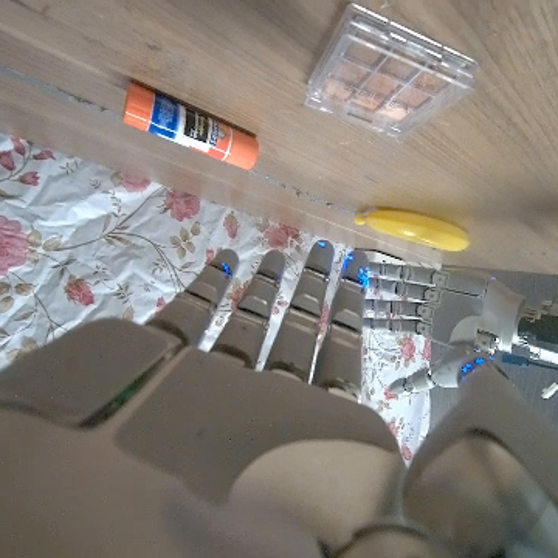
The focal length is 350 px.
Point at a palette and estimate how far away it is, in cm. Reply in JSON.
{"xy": [392, 72], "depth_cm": 18.1}
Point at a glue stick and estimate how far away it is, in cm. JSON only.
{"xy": [191, 124], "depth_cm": 27.6}
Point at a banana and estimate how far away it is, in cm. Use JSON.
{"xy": [411, 231], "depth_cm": 46.0}
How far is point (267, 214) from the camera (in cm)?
69.2
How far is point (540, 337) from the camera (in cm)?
33.4
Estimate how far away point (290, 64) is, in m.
0.200
